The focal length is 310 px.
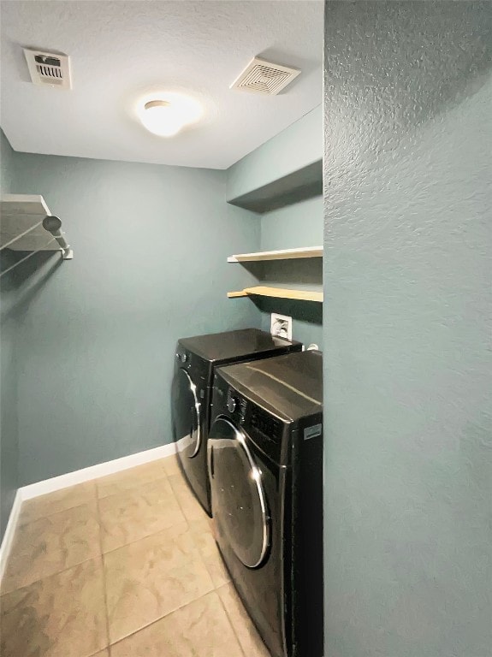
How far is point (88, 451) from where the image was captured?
2271 millimetres

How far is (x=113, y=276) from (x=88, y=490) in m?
1.54

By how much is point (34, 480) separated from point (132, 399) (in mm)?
807

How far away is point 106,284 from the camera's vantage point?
7.21 ft

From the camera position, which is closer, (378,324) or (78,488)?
(378,324)

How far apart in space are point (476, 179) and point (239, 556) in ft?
5.07

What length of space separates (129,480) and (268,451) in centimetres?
167

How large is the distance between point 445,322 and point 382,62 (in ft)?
1.84

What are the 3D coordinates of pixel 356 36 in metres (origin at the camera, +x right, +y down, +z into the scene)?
(0.25, -0.67, 0.70)

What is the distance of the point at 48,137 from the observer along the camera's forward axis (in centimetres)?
171

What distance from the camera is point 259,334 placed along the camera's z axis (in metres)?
2.44

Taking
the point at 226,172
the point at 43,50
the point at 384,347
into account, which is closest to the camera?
the point at 384,347

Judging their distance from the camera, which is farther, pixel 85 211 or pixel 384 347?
pixel 85 211

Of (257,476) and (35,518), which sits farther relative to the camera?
(35,518)

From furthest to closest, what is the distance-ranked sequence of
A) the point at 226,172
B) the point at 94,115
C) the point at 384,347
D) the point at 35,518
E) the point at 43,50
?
the point at 226,172 → the point at 35,518 → the point at 94,115 → the point at 43,50 → the point at 384,347

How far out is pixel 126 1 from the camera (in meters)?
0.87

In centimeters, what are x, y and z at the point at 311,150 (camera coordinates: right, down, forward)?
(34, -92, 158)

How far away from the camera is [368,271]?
0.71 metres

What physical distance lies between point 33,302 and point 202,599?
1.95m

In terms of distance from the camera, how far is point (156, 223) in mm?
2295

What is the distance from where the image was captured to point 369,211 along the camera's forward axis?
704 mm

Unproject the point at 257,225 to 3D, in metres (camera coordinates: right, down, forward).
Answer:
(0.11, -0.91, 2.69)

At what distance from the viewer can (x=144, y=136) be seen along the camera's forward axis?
1.75 m
